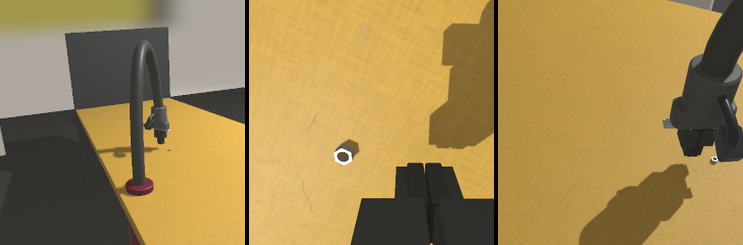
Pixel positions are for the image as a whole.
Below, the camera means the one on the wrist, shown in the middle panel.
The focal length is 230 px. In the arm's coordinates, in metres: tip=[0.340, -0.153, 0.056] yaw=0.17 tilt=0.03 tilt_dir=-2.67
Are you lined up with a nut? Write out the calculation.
Nut: pixel (342, 158)
Spot straight below the gripper: (421, 155)
Gap right in the picture ≈ -0.045 m
Gap up in the picture ≈ -0.001 m
Picture right, in the arm's axes = (cos(yaw), sin(yaw)) = (cos(0.17), sin(0.17)) = (0.986, 0.169)
Picture up, in the arm's axes = (-sin(yaw), cos(yaw)) = (-0.169, 0.986)
Move = gap right × picture right + gap up × picture up = -0.045 × (0.986, 0.169) + (-0.001) × (-0.169, 0.986) = (-0.044, -0.009) m
New position = tip + move = (0.340, -0.153) + (-0.044, -0.009) = (0.296, -0.162) m
Distance to move = √((-0.044)² + (-0.009)²) = 0.045 m
Lined up (within 0.02 m)? 0.045 ≥ 0.02, so no
